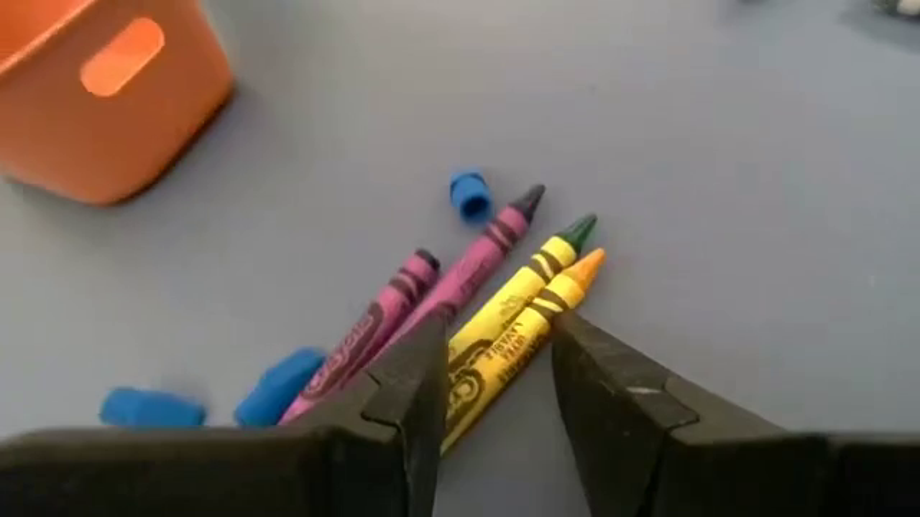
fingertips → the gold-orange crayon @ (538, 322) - 8 millimeters.
